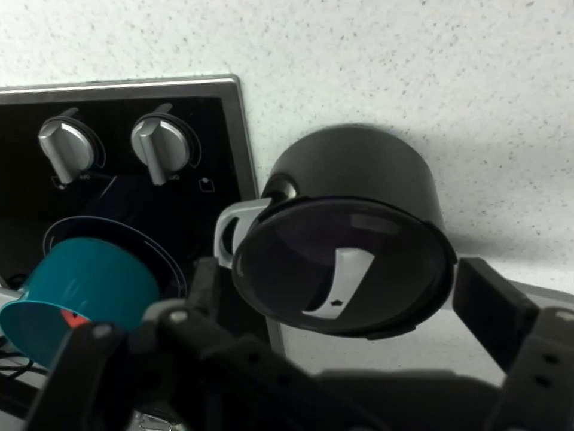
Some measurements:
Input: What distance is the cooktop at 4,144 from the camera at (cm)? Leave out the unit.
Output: 32.3
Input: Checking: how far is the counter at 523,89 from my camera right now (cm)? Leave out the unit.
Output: 24.8
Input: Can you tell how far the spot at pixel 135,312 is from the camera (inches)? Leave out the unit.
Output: 13.6
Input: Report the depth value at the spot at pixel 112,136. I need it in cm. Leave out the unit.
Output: 30.2
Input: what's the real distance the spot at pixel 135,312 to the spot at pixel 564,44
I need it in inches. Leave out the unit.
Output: 12.9
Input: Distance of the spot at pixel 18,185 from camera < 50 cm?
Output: Yes.
